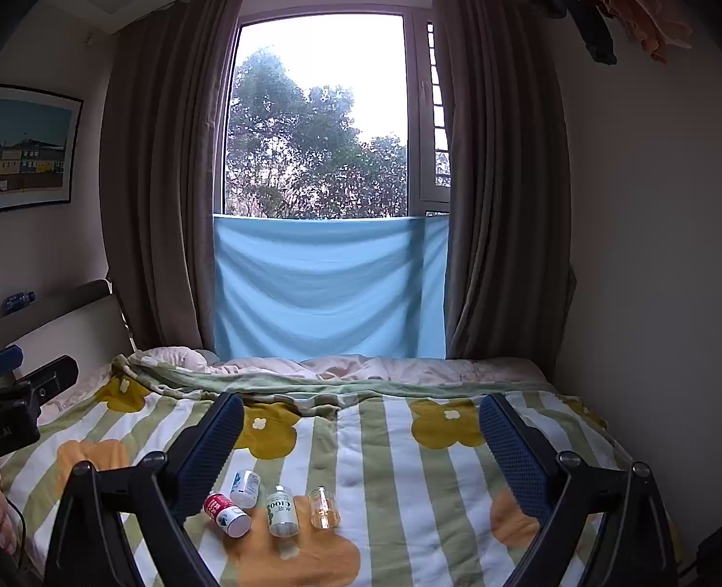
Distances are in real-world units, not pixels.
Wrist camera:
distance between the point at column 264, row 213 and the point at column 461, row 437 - 1.118 m
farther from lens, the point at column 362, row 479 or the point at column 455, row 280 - The point at column 455, row 280
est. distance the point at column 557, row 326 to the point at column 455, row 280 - 0.516 m
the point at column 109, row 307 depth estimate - 0.961 m
